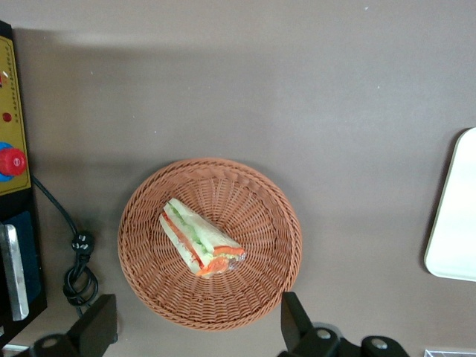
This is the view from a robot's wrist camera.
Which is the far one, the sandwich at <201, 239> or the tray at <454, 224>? tray
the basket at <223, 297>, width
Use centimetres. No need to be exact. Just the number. 29
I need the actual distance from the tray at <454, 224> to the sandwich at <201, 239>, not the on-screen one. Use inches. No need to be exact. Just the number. 17
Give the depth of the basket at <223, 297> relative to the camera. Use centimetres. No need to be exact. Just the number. 49
